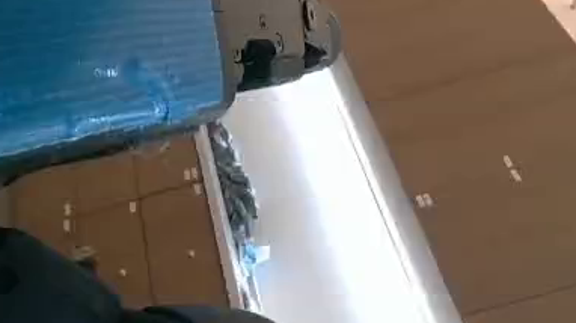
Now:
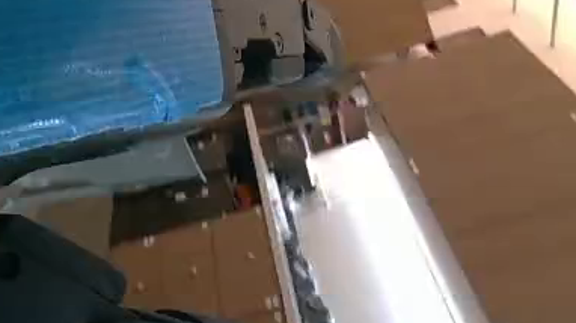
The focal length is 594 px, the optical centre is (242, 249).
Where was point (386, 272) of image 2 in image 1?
[307, 141]
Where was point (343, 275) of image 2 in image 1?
[263, 145]
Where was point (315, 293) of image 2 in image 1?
[236, 164]
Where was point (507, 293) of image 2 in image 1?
[423, 161]
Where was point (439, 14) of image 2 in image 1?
out of view
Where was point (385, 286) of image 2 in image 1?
[305, 155]
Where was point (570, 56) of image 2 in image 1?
out of view
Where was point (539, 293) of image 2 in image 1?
[453, 161]
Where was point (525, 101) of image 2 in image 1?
out of view
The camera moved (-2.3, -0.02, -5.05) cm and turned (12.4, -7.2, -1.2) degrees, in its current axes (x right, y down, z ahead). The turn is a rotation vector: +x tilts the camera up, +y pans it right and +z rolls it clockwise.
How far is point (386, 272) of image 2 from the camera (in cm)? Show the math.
In image 1: (307, 141)
Lens distortion: small
Without the rotation = (307, 141) rotated by (-12.4, 7.2, 1.2) degrees = (384, 272)
Disparity in x = 384 − 386 = -2 px, too small to triangulate
Estimated depth ≈ 283.8 cm
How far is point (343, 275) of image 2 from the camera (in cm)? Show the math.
In image 1: (263, 145)
Lens distortion: small
Without the rotation = (263, 145) rotated by (-12.4, 7.2, 1.2) degrees = (339, 276)
Disparity in x = 339 − 343 = -4 px, too small to triangulate
Estimated depth ≈ 291.8 cm
